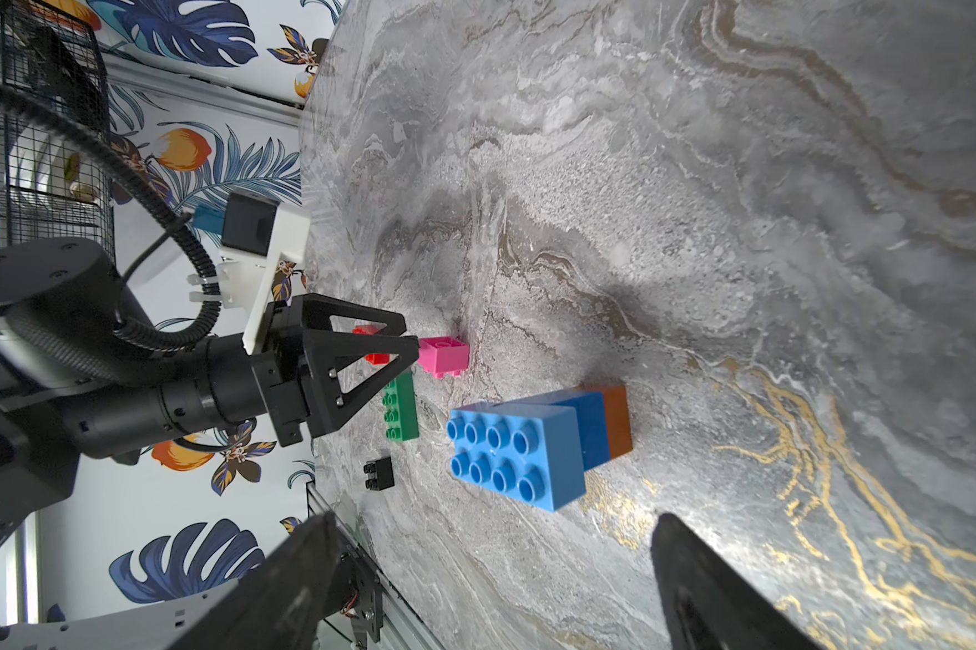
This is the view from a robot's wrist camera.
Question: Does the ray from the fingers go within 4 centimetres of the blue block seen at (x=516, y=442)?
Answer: yes

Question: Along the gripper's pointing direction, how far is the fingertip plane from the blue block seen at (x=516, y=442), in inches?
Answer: Approx. 1.8 inches.

